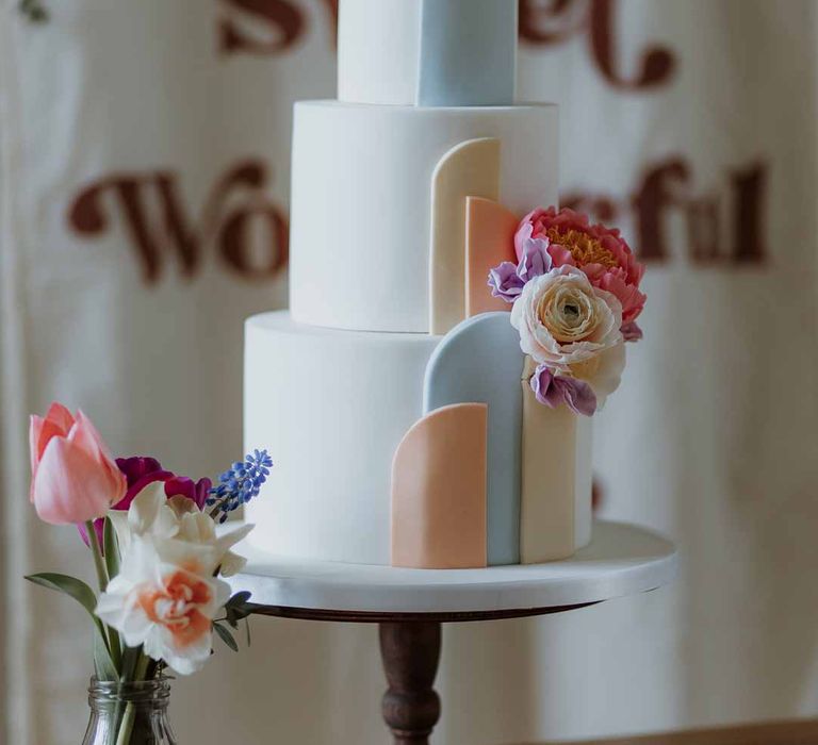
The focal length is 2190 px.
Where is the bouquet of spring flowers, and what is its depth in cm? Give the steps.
Pixel: (142, 550)
Edges: (59, 403), (196, 668)
Span in the image = √((196 − 59)² + (668 − 403)²) = 298 px
Actual span ≈ 14.7 cm
Distance from the camera = focal length × actual span / span in the image = 2190 × 14.7 / 298 = 108.0 cm
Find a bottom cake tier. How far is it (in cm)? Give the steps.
Pixel: (362, 436)
Edges: (247, 401), (589, 526)
Span in the image = √((589 − 247)² + (526 − 401)²) = 364 px
Actual span ≈ 20.9 cm
Distance from the camera = focal length × actual span / span in the image = 2190 × 20.9 / 364 = 125.7 cm
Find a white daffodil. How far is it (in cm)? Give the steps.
Pixel: (177, 526)
Edges: (111, 510), (246, 560)
Span in the image = √((246 − 111)² + (560 − 510)²) = 144 px
Actual span ≈ 7.1 cm
Distance from the camera = focal length × actual span / span in the image = 2190 × 7.1 / 144 = 108.0 cm
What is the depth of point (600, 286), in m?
1.222
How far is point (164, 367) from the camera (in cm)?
157.1
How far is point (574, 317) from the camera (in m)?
1.199
